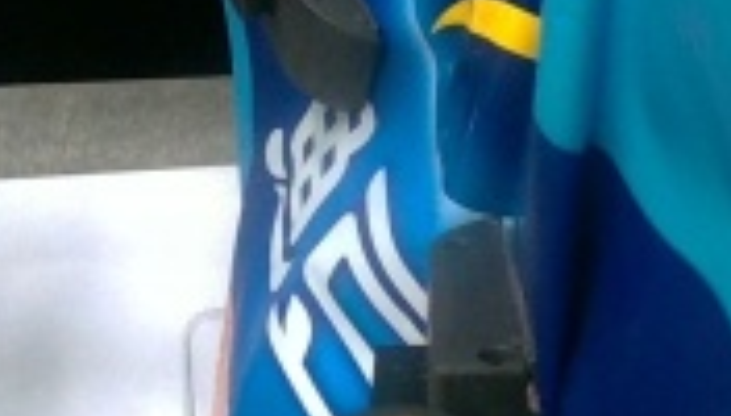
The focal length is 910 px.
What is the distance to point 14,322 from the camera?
43.7 centimetres

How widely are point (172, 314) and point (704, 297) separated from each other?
1.322 feet

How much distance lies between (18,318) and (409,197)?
0.362m

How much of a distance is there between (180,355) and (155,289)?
0.046 m

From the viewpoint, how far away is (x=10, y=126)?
160.9 centimetres

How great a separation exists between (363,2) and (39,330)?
349mm

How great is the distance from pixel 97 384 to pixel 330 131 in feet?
1.013

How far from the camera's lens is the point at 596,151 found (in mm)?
67

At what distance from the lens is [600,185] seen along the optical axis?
6.6 cm

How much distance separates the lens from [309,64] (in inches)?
5.31

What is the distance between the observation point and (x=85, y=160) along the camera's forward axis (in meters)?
1.534

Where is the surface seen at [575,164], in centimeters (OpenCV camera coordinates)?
(1.6, -0.3, 6.9)

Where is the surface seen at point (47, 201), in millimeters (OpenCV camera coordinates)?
(-170, -3, 498)

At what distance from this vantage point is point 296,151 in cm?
14.7

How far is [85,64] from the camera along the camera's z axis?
1.378 meters

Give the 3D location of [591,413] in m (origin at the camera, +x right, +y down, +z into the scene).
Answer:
(0.018, 0.016, 0.068)

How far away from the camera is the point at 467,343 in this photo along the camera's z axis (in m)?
0.082
